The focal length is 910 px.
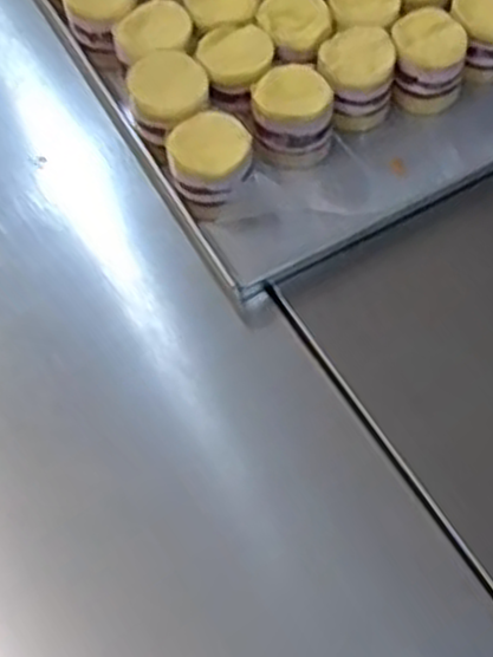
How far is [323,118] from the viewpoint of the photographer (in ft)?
2.119

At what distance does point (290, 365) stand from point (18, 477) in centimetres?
18.5

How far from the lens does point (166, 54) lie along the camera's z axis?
65.7 cm

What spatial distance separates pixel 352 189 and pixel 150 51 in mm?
181

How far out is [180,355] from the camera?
2.066 ft

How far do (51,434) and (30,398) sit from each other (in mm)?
30

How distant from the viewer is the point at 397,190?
662 millimetres

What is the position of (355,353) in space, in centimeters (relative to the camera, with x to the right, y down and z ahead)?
(8.1, 1.8, 67.1)

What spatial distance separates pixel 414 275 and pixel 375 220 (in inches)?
2.24

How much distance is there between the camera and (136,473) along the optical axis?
605 mm

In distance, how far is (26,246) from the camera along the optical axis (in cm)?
68.9

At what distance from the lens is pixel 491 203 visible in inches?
27.16

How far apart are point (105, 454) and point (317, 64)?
1.037ft

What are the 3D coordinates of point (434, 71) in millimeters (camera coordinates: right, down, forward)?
(144, -197, 671)

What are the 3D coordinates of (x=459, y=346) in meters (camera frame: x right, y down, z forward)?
(0.165, 0.014, 0.692)

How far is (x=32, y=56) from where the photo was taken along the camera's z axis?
779 mm

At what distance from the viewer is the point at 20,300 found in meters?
0.667

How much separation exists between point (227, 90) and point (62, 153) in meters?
0.147
